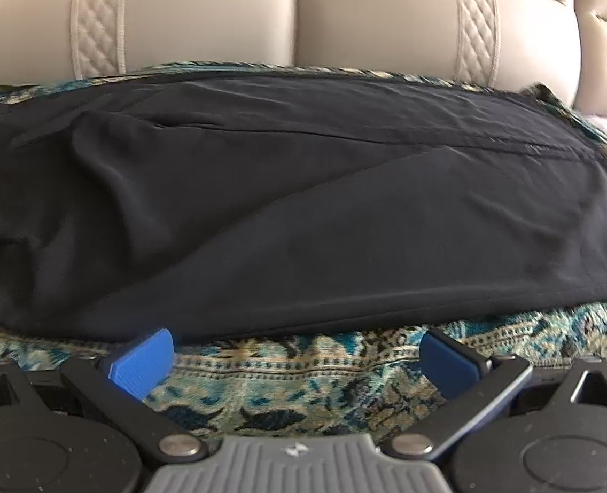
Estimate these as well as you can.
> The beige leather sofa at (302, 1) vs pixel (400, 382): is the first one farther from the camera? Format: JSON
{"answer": true}
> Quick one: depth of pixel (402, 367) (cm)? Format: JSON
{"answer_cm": 23.3}
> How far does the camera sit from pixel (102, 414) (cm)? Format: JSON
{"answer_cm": 6.4}
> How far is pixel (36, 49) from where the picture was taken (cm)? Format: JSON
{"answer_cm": 50.8}
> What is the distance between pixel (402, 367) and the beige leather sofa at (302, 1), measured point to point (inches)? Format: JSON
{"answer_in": 23.8}
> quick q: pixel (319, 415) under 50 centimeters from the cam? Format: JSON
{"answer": true}
